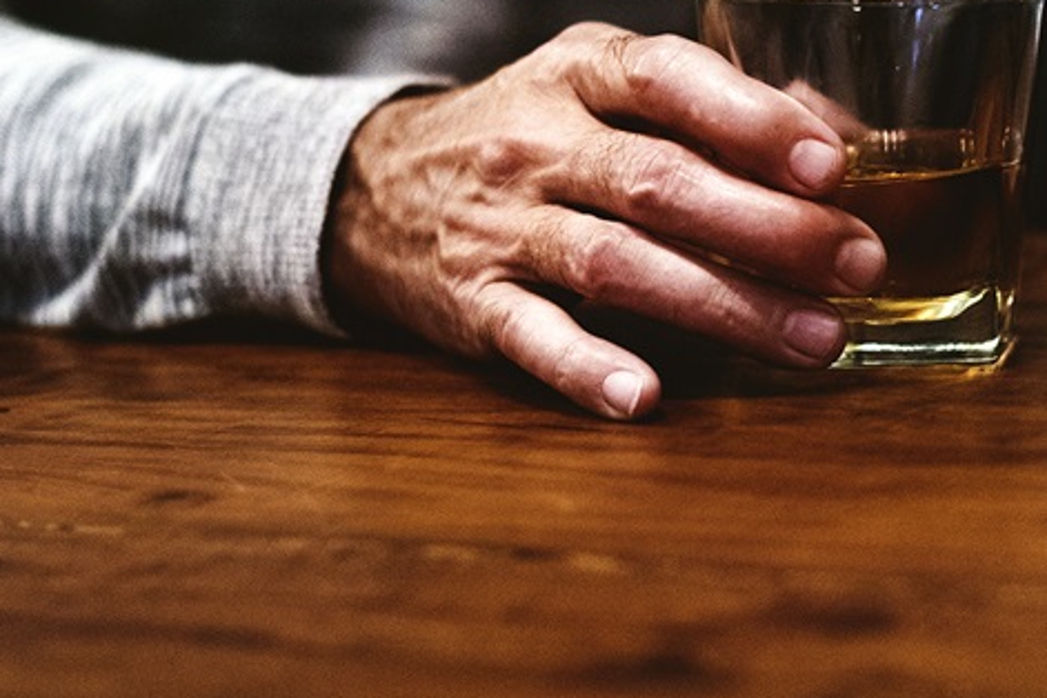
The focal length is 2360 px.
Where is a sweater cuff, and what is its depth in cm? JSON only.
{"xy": [274, 187], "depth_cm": 61.1}
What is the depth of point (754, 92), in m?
0.529
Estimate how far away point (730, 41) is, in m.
0.553
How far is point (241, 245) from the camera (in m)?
0.611
